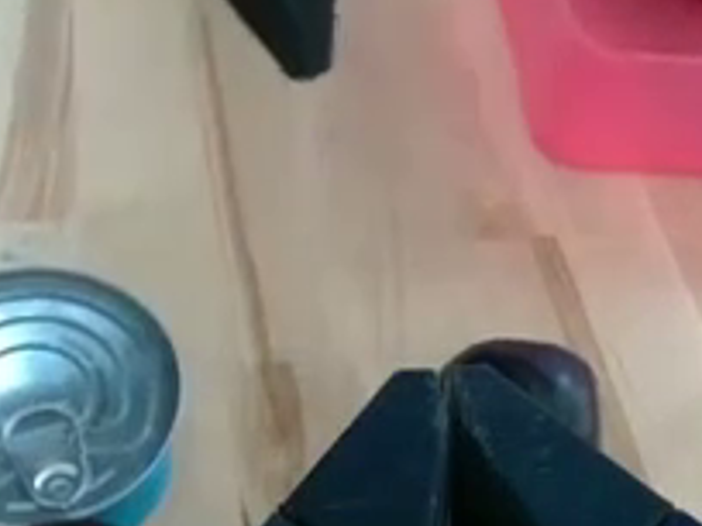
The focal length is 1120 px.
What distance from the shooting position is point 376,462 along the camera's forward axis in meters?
0.084

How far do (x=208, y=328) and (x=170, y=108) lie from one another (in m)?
0.106

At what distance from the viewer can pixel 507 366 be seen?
1.057 feet

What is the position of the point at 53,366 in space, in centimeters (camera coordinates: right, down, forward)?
(-8.5, 2.9, 32.4)

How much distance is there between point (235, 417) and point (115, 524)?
0.206 ft

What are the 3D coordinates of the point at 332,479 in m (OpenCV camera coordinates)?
(-0.001, 0.016, 0.081)

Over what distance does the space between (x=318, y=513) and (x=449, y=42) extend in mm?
431

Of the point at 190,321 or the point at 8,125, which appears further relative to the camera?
the point at 8,125

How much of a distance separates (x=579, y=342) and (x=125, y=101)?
0.195m

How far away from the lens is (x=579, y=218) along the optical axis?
433 mm

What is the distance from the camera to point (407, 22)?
1.618ft

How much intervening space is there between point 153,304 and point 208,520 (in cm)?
8.1

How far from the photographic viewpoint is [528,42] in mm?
458

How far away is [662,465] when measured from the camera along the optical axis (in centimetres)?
36.8

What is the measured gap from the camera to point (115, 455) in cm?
30.8

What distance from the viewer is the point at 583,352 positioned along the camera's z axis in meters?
0.393

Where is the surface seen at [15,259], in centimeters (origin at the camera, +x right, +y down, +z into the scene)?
(-11.4, -0.1, 38.2)

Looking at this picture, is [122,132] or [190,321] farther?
[122,132]

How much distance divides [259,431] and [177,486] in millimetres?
32

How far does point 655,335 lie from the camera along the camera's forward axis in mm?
403
